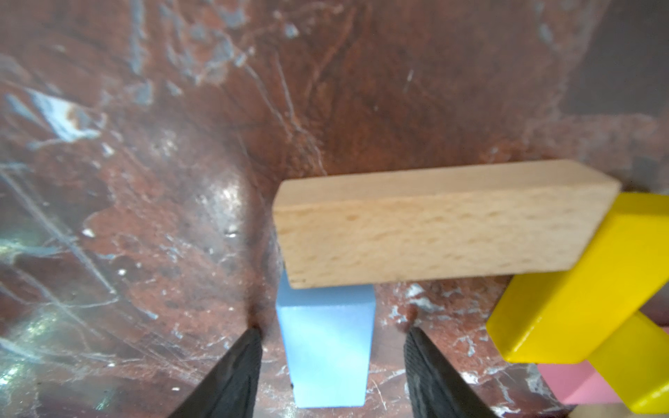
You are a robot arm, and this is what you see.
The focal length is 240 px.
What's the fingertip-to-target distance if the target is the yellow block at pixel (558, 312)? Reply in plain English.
My estimate: 7.5 centimetres.

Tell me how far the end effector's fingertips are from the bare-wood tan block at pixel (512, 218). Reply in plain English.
7.6 centimetres.

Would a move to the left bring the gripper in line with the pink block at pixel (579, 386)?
no

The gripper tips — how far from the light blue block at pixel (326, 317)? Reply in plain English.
3.4 centimetres in a straight line.

